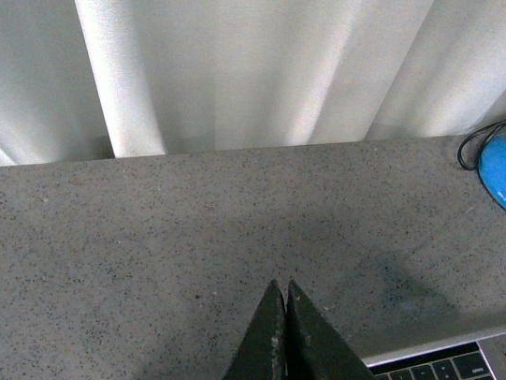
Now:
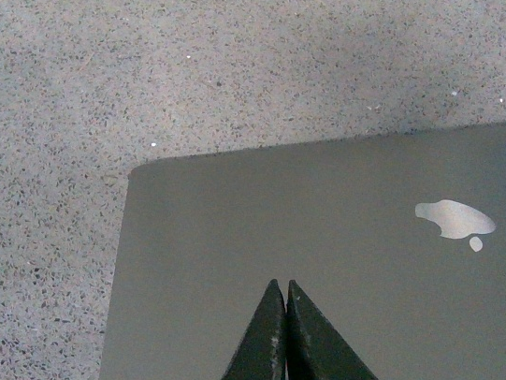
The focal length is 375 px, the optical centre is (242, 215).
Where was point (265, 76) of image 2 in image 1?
[236, 286]
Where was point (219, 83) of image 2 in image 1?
[197, 296]
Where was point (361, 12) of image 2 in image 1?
[314, 219]
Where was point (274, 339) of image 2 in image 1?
on the gripper
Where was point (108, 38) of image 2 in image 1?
[106, 261]
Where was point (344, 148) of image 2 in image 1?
hidden
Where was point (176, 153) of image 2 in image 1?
[160, 368]
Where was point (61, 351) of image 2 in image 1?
out of view
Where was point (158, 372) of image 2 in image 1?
out of view
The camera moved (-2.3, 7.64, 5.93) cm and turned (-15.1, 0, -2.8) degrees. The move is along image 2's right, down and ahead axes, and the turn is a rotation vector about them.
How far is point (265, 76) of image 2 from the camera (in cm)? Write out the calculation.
Match in image 1: (236, 286)
Lens distortion: small
Corrected for the turn = (236, 286) rotated by (15.1, 0, 2.8) degrees = (235, 186)
Shift in y = 186 - 76 = 110 px
Pixels from centre = 186 - 215 = -29 px
Depth = (focal length * move down - pixels from centre * move ahead) / shift = (375 * 7.64 - (-29) * 5.93) / 110 = (2865 - (-171.97)) / 110 = 3036.97 / 110 = 27.6 cm
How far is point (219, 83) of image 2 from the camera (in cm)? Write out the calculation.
Match in image 1: (197, 296)
Lens distortion: small
Corrected for the turn = (197, 296) rotated by (15.1, 0, 2.8) degrees = (196, 194)
Shift in y = 194 - 83 = 111 px
Pixels from centre = 194 - 215 = -21 px
Depth = (focal length * move down - pixels from centre * move ahead) / shift = (375 * 7.64 - (-21) * 5.93) / 111 = (2865 - (-124.53)) / 111 = 2989.53 / 111 = 26.9 cm
